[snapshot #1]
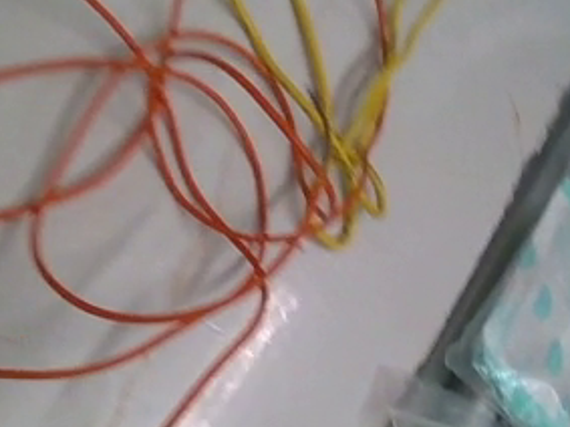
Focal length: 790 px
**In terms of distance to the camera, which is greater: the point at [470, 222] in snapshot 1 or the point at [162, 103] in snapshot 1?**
point at [470, 222] in snapshot 1

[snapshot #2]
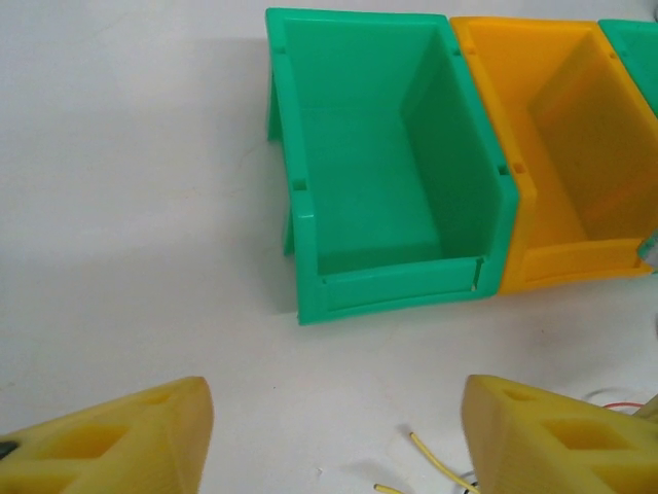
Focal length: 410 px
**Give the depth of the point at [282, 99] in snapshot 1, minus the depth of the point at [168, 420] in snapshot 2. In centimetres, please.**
15.1

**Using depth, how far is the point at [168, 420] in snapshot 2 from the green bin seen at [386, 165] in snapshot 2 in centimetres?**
25.5

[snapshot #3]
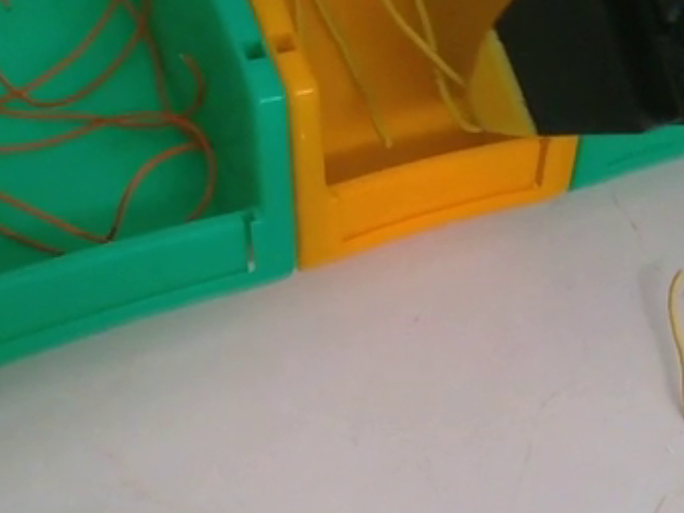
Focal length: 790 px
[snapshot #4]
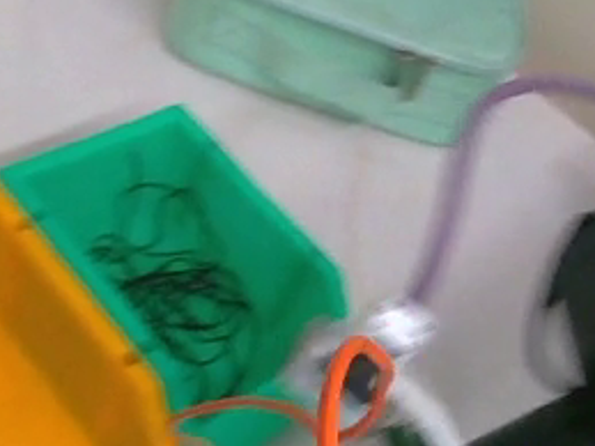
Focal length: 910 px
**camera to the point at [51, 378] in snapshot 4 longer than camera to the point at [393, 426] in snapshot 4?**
Yes.

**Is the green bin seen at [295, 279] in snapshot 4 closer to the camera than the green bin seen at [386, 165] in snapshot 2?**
No.

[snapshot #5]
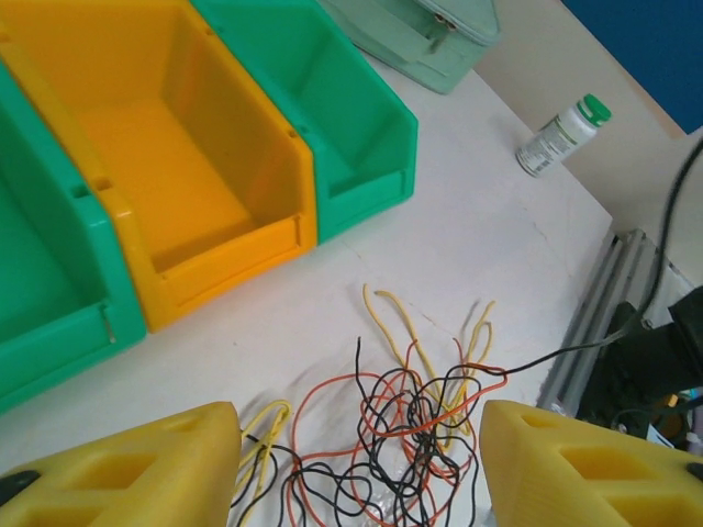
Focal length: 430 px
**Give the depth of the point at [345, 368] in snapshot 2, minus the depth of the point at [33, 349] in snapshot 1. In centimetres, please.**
6.6

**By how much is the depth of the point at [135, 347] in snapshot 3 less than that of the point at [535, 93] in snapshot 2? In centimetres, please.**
5.9

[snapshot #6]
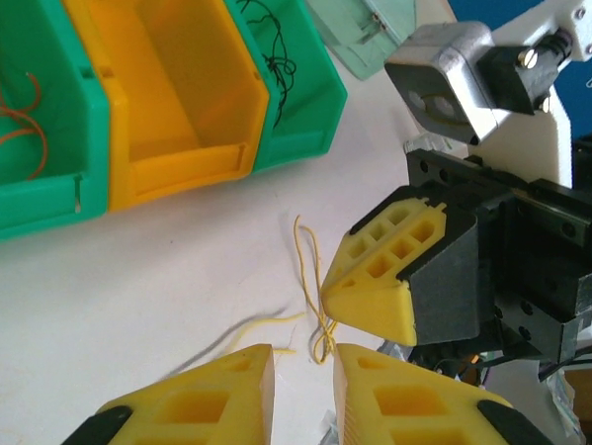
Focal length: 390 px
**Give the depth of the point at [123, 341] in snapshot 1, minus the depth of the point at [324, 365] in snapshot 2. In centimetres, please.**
-5.3

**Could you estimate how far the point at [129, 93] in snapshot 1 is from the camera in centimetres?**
19.9

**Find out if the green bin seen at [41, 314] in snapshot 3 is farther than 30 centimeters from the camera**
No.

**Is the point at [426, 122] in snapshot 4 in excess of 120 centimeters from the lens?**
No.

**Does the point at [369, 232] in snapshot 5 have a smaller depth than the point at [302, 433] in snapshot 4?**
Yes.

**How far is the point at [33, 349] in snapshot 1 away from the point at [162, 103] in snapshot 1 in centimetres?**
6.9

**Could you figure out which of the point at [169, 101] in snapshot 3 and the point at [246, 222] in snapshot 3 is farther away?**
point at [169, 101] in snapshot 3

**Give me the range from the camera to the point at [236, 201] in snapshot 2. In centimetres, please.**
27.1

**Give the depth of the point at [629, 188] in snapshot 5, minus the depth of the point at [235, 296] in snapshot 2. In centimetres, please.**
40.8

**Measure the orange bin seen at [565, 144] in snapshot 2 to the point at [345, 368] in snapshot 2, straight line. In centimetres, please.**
24.6

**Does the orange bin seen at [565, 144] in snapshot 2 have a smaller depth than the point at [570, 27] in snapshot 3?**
No.

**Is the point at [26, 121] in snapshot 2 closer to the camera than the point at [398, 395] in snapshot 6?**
No.

